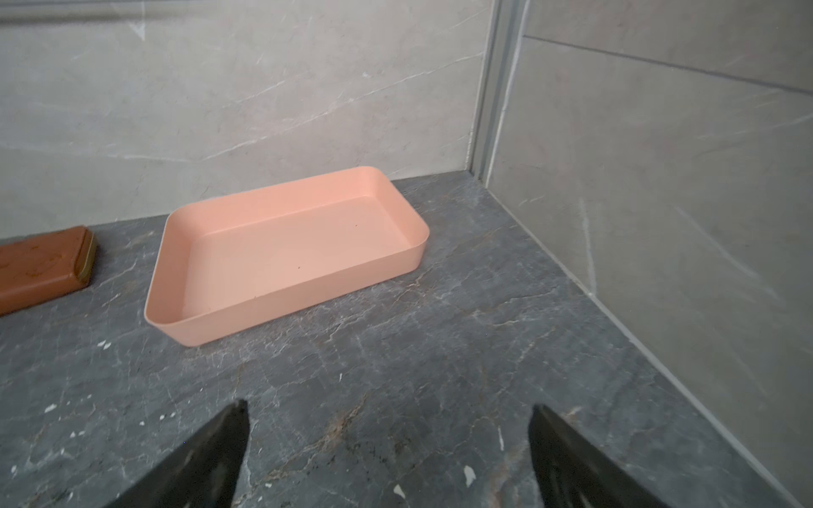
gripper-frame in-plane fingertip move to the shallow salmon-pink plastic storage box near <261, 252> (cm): left: 17.0, down: 7.2
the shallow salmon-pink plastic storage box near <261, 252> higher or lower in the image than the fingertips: higher
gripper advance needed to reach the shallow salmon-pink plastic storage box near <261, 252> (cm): 26.1
